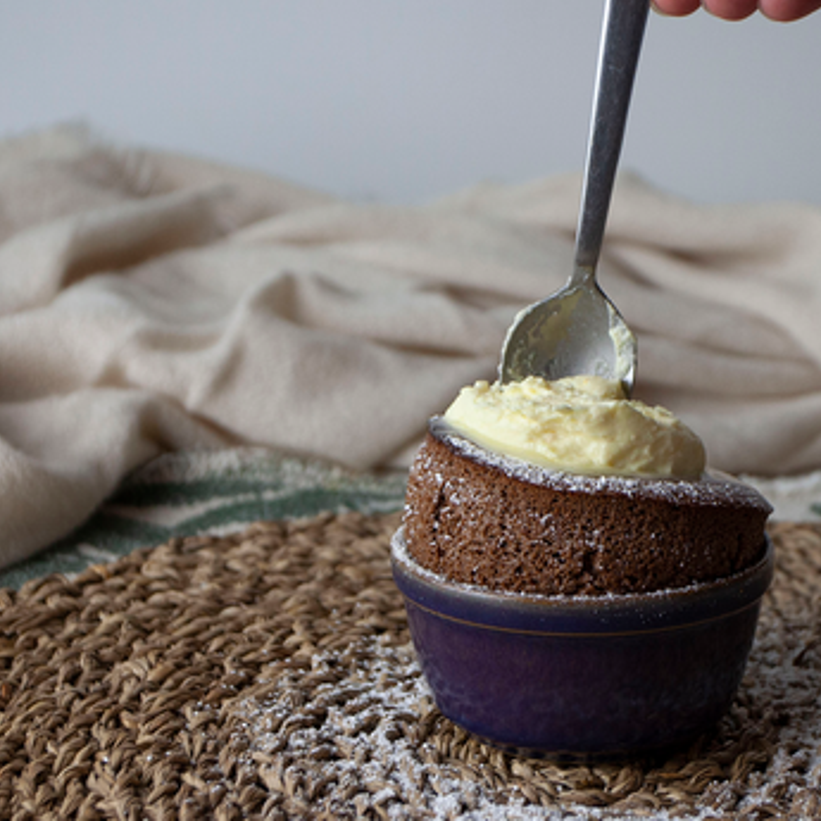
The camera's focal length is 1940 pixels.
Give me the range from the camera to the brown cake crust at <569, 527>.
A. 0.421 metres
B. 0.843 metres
A. 0.421 metres
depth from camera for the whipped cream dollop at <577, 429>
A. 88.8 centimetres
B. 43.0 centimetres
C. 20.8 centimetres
B. 43.0 centimetres
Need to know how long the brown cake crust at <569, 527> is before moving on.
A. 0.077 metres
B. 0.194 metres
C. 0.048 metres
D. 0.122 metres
A. 0.077 metres
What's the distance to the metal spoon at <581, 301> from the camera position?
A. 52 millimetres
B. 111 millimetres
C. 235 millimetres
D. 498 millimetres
D. 498 millimetres
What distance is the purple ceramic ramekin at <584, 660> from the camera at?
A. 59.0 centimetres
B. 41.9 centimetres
B. 41.9 centimetres
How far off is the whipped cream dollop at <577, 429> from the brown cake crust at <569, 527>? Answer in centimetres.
2.3 centimetres.
